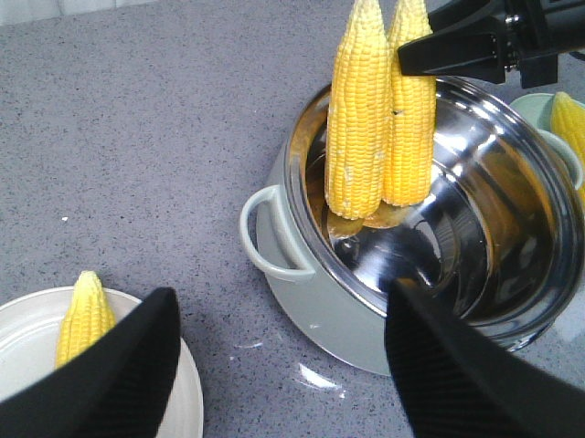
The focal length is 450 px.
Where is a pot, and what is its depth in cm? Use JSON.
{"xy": [494, 234], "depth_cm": 40.4}
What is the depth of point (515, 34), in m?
0.291
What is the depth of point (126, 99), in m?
0.496
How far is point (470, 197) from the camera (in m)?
0.434
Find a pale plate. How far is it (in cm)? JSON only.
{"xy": [31, 318], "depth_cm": 35.1}
